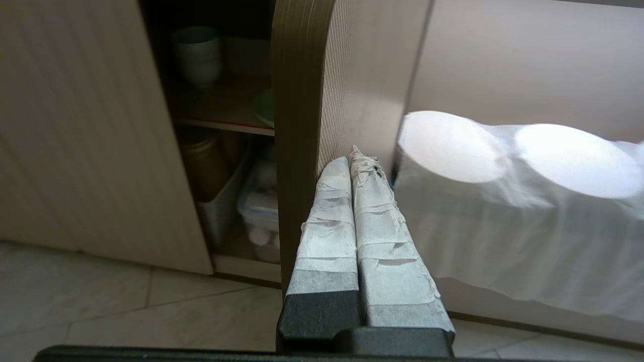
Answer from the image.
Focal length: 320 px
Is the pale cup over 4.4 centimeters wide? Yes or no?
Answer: yes
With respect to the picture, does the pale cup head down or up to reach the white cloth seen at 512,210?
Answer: down
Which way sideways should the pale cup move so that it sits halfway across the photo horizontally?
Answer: right
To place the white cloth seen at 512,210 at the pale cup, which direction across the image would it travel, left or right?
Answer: left
